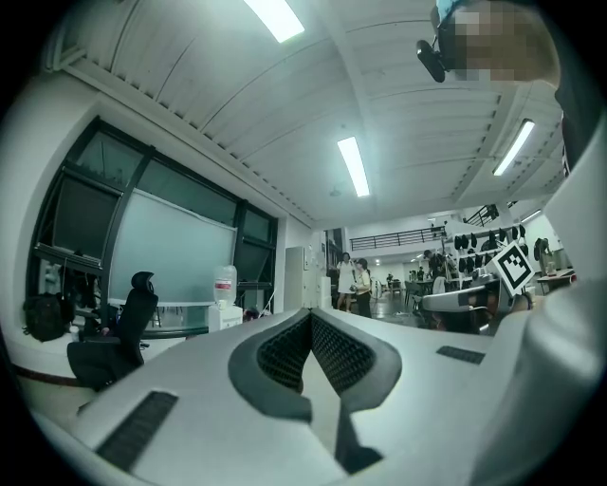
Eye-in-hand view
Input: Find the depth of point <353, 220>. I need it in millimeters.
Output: about 3555 millimeters
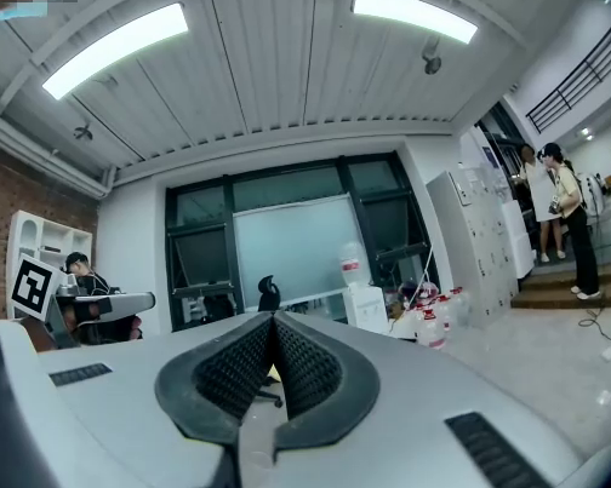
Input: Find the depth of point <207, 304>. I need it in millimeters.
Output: about 2084 millimeters
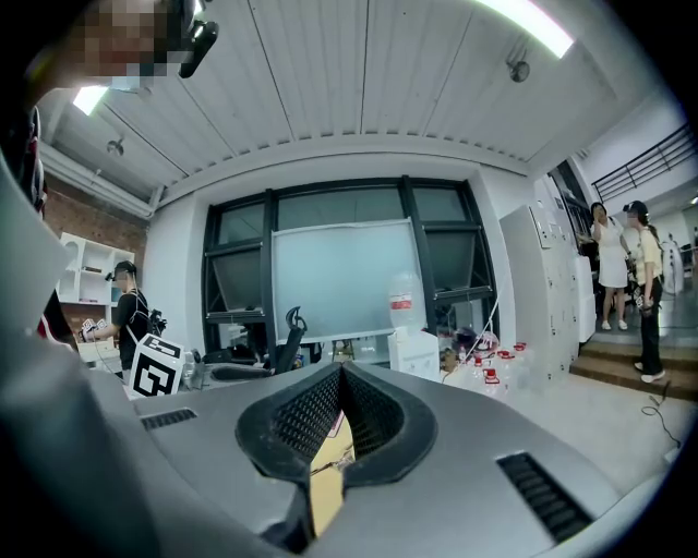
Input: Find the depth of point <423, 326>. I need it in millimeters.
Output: about 1089 millimeters
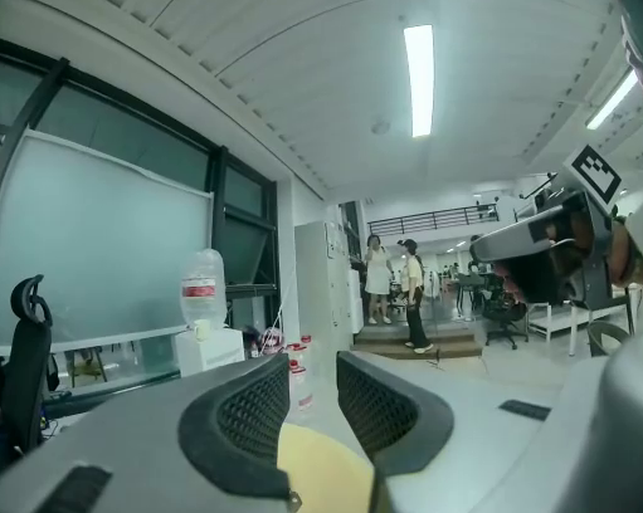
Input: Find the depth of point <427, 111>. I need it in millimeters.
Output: about 1340 millimeters
